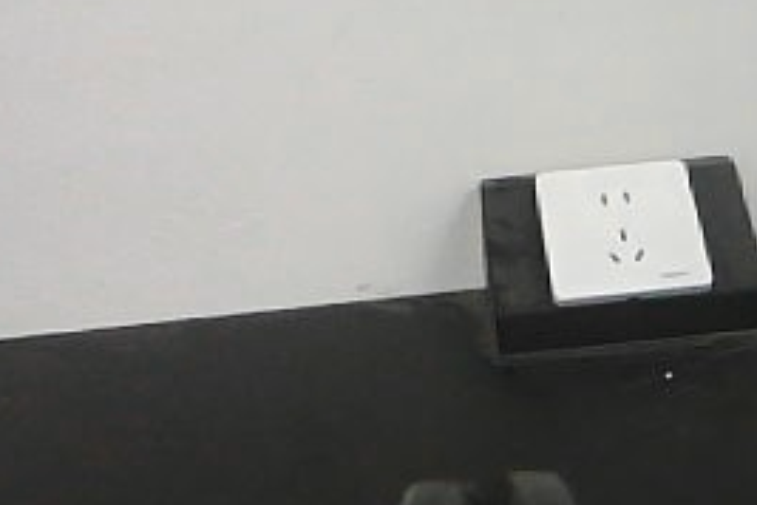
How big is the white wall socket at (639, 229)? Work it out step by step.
Real span ≈ 8.5 cm
Endpoints: (544, 240), (699, 223)
Span in pixels = √((699 - 544)² + (240 - 223)²) = 156 px
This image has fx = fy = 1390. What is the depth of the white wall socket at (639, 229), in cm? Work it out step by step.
Depth = focal length · real span / span in pixels = 1390 · 8.5 / 156 = 75.7 cm
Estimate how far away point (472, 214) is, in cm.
80.8
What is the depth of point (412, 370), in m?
0.731
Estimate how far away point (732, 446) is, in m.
0.637
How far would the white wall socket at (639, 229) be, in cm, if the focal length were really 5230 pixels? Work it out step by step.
Depth = focal length · real span / span in pixels = 5230 · 8.5 / 156 = 285.0 cm
